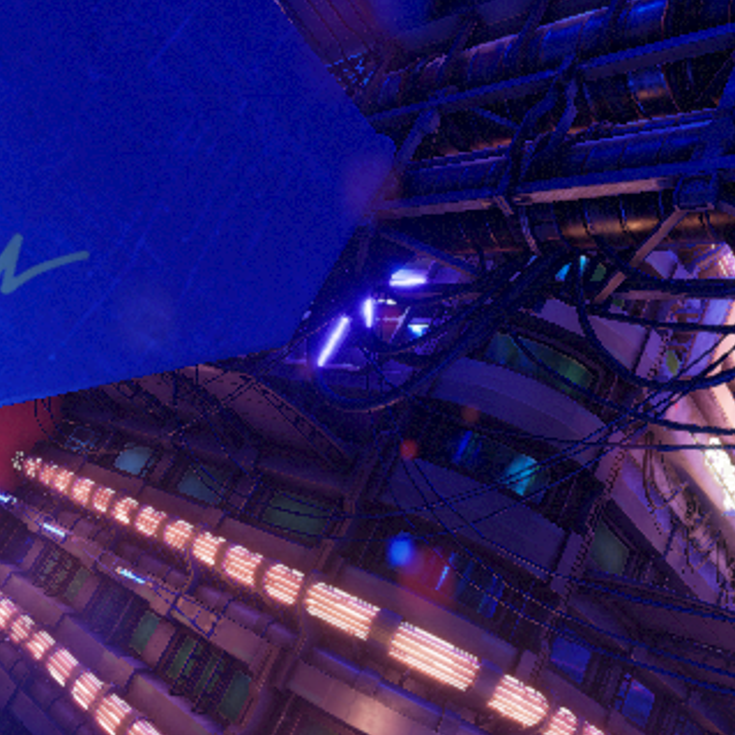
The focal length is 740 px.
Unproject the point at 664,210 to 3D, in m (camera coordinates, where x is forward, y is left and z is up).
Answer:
(8.36, -3.42, 1.78)

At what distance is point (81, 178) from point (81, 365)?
1560 millimetres

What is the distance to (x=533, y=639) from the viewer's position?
17056 millimetres

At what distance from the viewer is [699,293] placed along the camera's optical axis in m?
7.78

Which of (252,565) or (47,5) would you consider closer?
(47,5)

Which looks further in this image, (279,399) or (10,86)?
(279,399)

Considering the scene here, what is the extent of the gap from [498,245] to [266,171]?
162 inches

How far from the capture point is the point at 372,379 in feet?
68.4

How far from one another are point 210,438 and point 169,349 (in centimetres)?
1779

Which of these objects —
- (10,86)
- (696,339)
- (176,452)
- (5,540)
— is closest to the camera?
(10,86)

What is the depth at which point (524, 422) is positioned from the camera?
1788cm

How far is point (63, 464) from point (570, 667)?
1980 cm

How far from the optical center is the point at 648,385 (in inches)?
308

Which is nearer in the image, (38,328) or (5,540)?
(38,328)

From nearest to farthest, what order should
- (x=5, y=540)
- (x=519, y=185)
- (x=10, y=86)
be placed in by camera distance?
(x=10, y=86) → (x=519, y=185) → (x=5, y=540)

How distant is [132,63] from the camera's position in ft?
21.5

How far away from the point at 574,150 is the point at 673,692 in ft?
66.0

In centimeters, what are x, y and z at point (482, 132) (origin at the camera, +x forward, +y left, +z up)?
(1251, -197, 395)

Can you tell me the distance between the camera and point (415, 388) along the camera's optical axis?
9928 mm

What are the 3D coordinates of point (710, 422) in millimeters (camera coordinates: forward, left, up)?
(19962, -9552, -1549)

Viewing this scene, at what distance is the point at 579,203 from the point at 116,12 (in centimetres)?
552

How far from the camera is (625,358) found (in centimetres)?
1905

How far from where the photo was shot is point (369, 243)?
11.7 m
